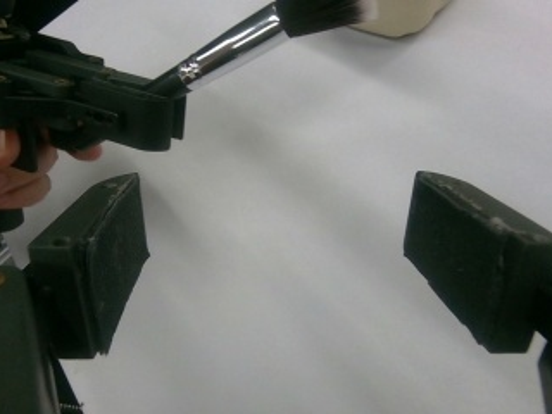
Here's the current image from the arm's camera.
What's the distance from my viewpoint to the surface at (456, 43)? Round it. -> 25 cm
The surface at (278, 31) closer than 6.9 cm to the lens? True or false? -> false
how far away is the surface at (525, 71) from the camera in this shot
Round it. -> 23 cm
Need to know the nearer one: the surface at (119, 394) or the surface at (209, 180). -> the surface at (119, 394)
